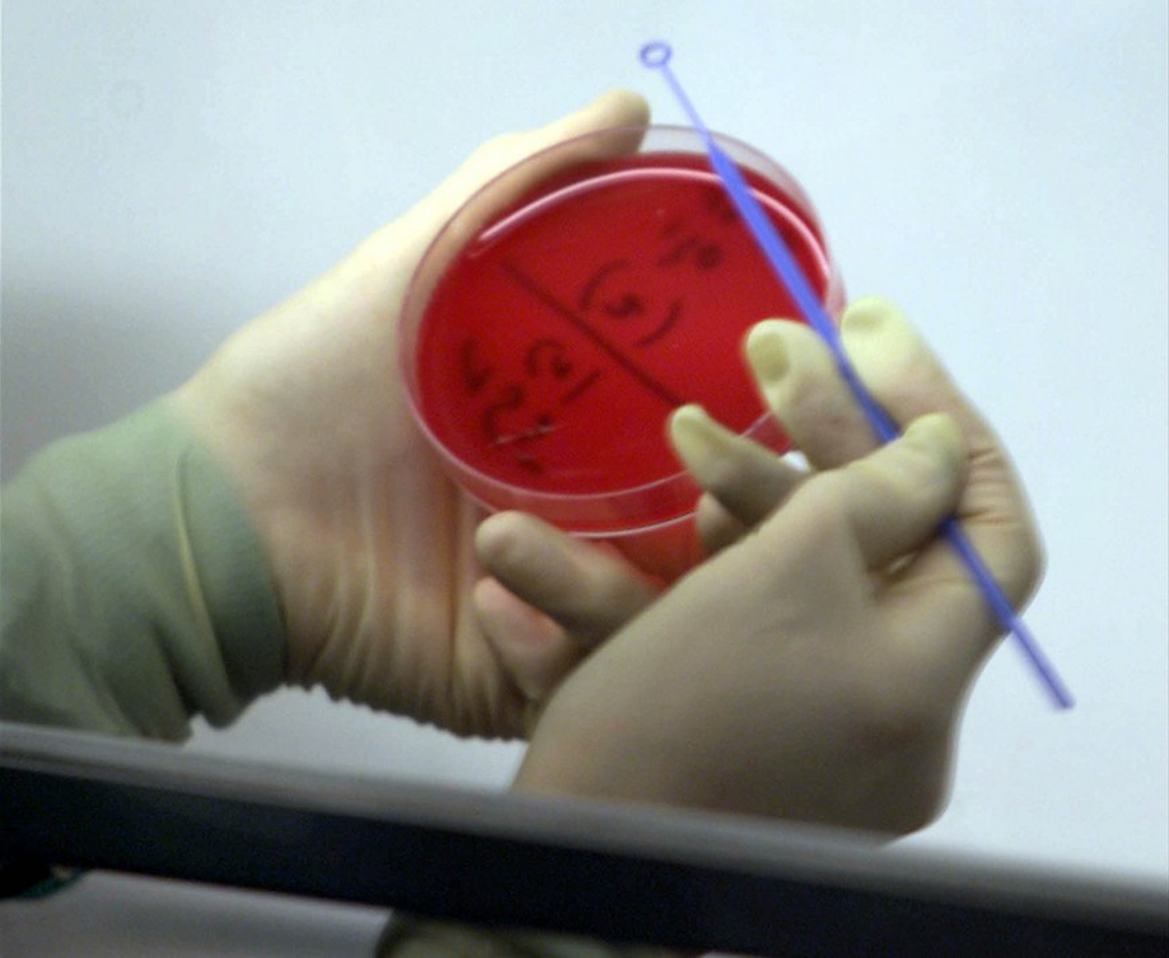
Between the blue inoculation loop and the white latex glove at pixel (x=378, y=483), which is further from where the shot was taken?
The white latex glove.
How broad is the white latex glove at pixel (x=378, y=483)? No need to be exact. Spell it out.
Ten centimetres.
Set the gripper width for the petri dish: how wide is it? No need to be exact. Spell it out.
Nine centimetres.
